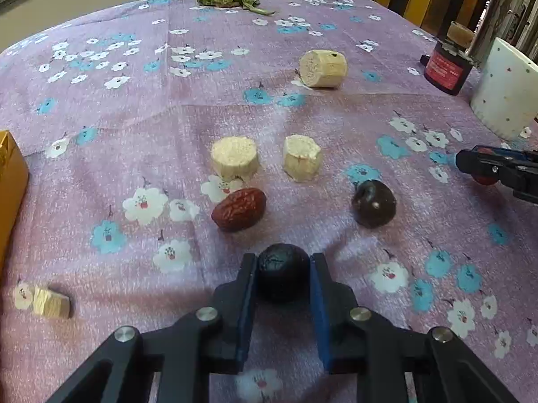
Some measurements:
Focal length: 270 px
Operator: To get the white cup to the dark fruit at (374, 200), which way does it have to go in the frame: down or up?
Robot: down
Operator: Picture-wise, is the wrinkled red date up or down from the white cup?
Robot: down
Operator: To get to the white cup, must the dark fruit at (374, 200) move right or left in the picture?
Robot: right
Operator: which way does the white cup need to move to get to the wrinkled red date? left or right?
Robot: left
Operator: Depth from the camera, the white cup as reference: is the wrinkled red date closer or farther?
Robot: closer
Operator: Would you say the white cup is farther from the viewer than the dark fruit at (374, 200), or closer to the viewer?
Robot: farther
Operator: Is the wrinkled red date narrow enough to grasp if the fingers open to 0.008 m?
Robot: nope
